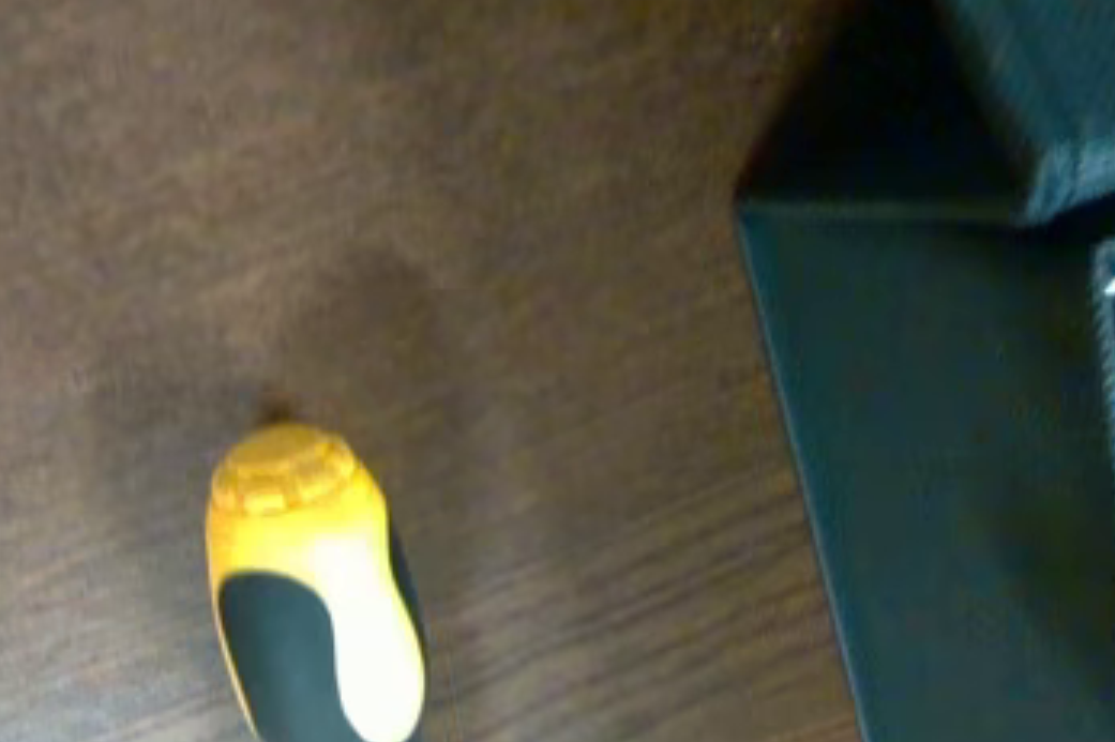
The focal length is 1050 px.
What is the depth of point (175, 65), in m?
0.150
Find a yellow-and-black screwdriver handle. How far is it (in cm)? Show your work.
Pixel: (319, 621)
Endpoints: (233, 678), (420, 632)
Span in the image = √((420 − 233)² + (678 − 632)²) = 193 px
Physical span ≈ 2.8 cm
Distance = focal length × physical span / span in the image = 1050 × 2.8 / 193 = 15.2 cm
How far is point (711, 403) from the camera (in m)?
0.168
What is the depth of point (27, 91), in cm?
15.0
